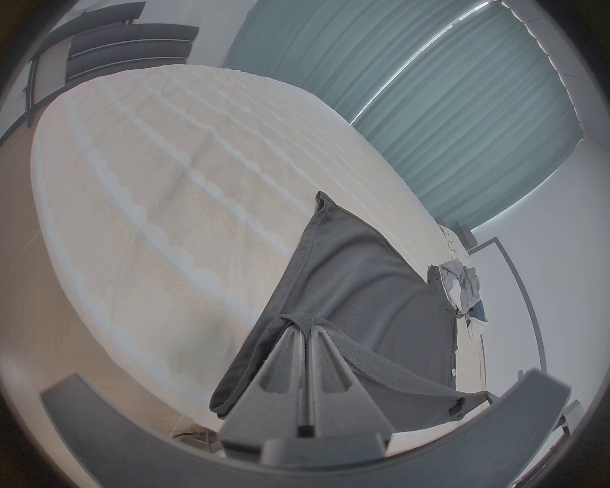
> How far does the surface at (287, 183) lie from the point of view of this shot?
23.6 centimetres
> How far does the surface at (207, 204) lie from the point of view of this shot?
14.8 centimetres
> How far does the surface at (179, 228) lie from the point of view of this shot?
12.2 centimetres
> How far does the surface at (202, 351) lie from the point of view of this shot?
9.3 centimetres
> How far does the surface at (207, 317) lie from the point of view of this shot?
10.7 centimetres
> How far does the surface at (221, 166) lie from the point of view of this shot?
17.8 centimetres
